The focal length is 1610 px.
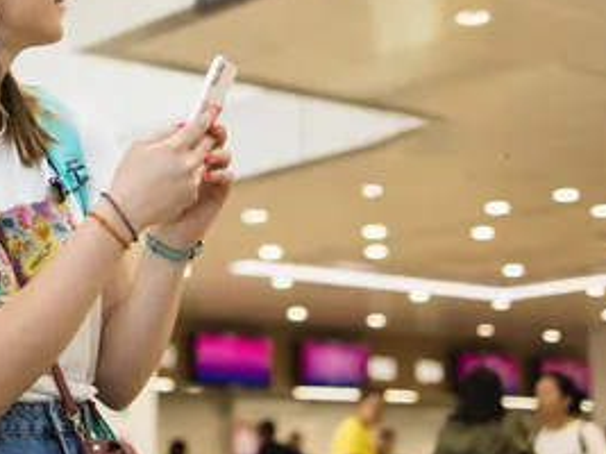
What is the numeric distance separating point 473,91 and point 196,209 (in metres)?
7.89

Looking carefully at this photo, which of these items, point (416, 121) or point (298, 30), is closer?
point (298, 30)

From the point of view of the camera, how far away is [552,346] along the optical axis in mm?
24160

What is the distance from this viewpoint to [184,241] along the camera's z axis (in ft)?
4.82

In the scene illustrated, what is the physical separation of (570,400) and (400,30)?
218cm

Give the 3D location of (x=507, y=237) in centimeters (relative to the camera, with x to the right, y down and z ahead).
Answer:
(181, 9, 1452)

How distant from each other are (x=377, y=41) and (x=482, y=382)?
1.83 metres

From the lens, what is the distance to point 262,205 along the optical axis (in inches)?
471

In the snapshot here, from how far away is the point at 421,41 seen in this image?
8124 millimetres

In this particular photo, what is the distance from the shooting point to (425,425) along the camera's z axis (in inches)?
924

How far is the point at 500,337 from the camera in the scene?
75.7 feet

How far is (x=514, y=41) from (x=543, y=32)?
0.19 m

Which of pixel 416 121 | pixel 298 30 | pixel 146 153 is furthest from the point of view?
pixel 416 121

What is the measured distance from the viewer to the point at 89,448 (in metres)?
1.34

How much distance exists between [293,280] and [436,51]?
27.4 feet

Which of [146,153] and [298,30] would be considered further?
[298,30]

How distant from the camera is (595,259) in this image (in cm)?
1609

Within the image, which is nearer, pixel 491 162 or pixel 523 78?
pixel 523 78

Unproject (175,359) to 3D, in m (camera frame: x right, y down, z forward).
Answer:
(-1.54, 1.61, 19.47)

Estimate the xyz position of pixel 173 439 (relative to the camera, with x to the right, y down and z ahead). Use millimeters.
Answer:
(-1581, 2591, 19613)

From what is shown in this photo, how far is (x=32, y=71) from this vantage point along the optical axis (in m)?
11.2

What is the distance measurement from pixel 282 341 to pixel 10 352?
19.8m

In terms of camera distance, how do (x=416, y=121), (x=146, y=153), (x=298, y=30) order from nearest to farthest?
1. (x=146, y=153)
2. (x=298, y=30)
3. (x=416, y=121)
